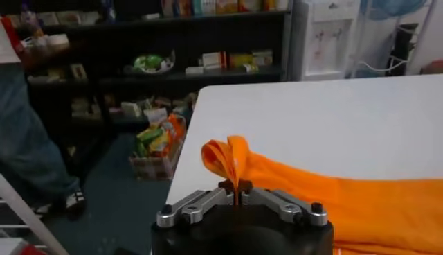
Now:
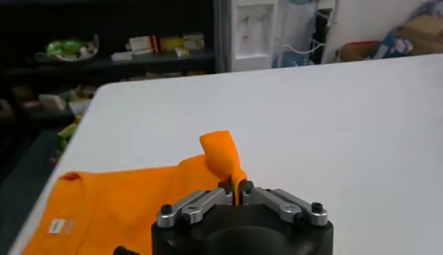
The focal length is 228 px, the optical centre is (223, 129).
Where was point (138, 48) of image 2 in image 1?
[209, 63]
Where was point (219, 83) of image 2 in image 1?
[318, 90]
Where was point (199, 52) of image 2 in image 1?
[266, 68]
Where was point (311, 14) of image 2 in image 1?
[392, 29]
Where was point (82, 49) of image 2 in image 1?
[162, 63]
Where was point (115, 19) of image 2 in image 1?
[191, 36]
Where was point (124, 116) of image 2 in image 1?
[228, 115]
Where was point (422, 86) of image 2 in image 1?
out of view
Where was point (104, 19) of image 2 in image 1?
[182, 37]
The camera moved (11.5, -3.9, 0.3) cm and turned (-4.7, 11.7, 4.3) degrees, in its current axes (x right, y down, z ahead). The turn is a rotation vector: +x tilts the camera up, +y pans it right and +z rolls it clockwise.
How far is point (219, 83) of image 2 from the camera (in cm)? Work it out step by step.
In image 1: (318, 90)
Lens distortion: small
With the camera's turn undone = (318, 90) rotated by (4.7, -11.7, -4.3) degrees = (265, 68)
Parallax in x = 265 - 219 = 46 px
Pixels from centre = 265 - 223 = 42 px
Depth = (focal length * move right - pixels from centre * move ahead) / parallax = (228 * 11.5 - 42 * 0.3) / 46 = (2622 - 12.6) / 46 = 2609.4 / 46 = 56.7 cm
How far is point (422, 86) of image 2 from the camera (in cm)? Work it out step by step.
In image 1: out of view, so can't triangulate
Estimated depth ≈ 53.6 cm
